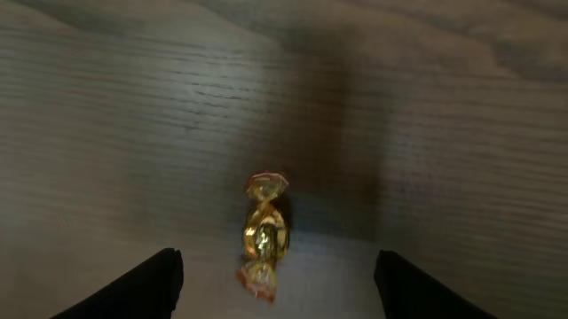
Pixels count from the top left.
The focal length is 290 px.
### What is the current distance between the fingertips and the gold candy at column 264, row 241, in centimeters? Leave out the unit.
1.6

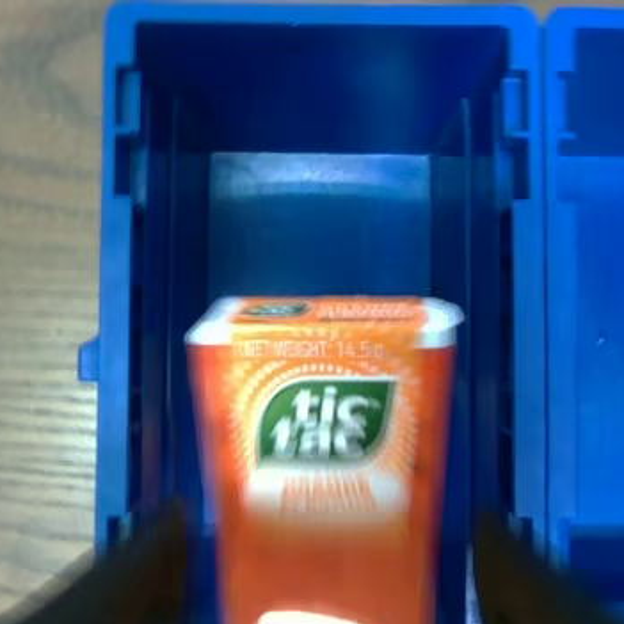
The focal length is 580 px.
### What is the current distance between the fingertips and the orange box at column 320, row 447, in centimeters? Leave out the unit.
1.6

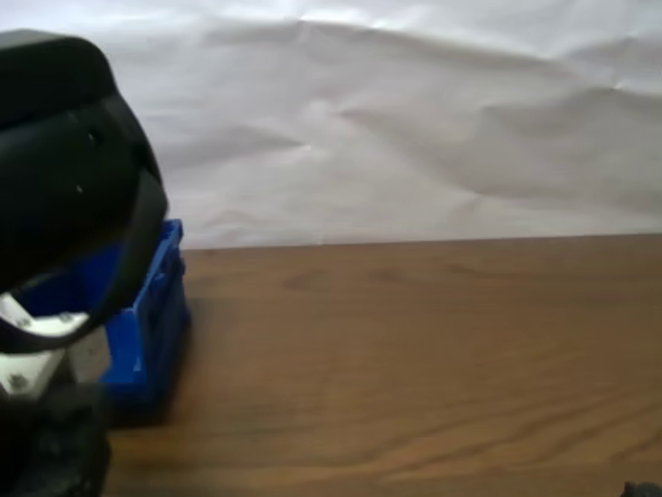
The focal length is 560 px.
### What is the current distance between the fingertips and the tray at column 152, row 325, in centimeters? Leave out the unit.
30.1

